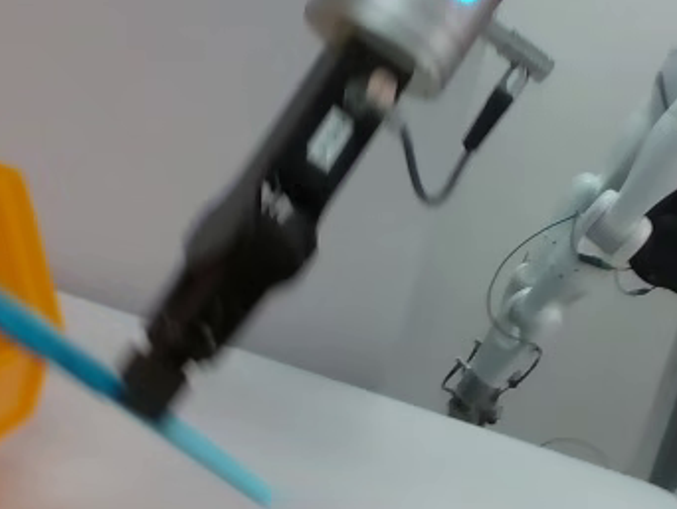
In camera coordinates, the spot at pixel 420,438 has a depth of 28.0 in.
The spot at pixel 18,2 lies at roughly 31.7 in from the camera.
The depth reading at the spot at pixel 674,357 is 81.8 in.
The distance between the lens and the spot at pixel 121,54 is 31.7 in.
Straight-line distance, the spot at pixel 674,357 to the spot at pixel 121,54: 59.0 in.
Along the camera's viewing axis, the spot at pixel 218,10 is 31.2 in out.
